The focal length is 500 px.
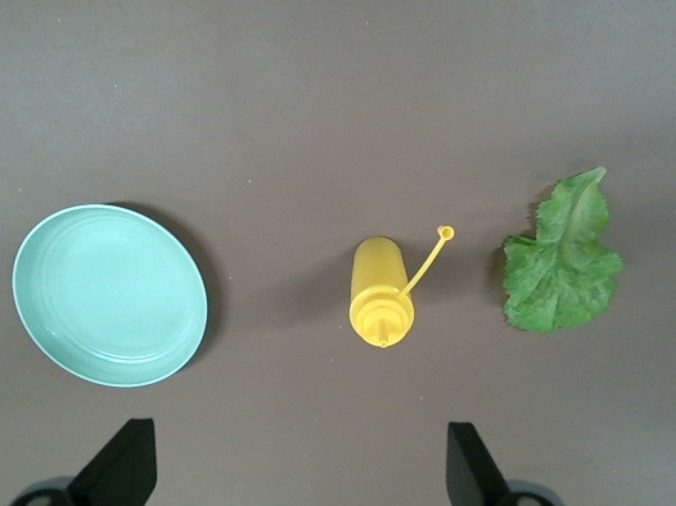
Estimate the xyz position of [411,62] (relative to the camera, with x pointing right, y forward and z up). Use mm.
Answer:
(66, 442, 170)

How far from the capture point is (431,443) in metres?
0.563

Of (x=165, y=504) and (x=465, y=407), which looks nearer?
(x=465, y=407)

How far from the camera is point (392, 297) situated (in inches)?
14.15

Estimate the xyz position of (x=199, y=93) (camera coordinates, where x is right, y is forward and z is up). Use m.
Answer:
(-0.128, 0.458, 0.148)

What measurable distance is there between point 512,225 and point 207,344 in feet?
1.113

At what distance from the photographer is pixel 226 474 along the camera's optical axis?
1.930 ft

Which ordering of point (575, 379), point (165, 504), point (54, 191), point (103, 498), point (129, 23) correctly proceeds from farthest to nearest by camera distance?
point (165, 504)
point (575, 379)
point (54, 191)
point (129, 23)
point (103, 498)

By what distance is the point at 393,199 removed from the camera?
1.576 ft

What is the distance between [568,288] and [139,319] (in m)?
0.441

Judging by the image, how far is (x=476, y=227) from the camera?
48.6cm

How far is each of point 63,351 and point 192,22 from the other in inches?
14.27

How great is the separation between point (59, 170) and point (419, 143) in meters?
0.352

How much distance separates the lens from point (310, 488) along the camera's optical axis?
590 mm

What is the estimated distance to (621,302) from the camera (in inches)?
19.83

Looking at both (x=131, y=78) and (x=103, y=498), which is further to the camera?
(x=131, y=78)

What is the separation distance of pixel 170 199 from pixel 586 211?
0.397 meters

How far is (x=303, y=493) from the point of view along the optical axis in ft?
1.943

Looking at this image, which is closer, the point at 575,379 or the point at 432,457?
the point at 575,379

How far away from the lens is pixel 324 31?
1.437 ft

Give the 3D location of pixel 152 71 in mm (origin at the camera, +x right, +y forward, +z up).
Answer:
(-171, 455, 167)

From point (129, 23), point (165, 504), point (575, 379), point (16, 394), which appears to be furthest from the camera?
point (165, 504)
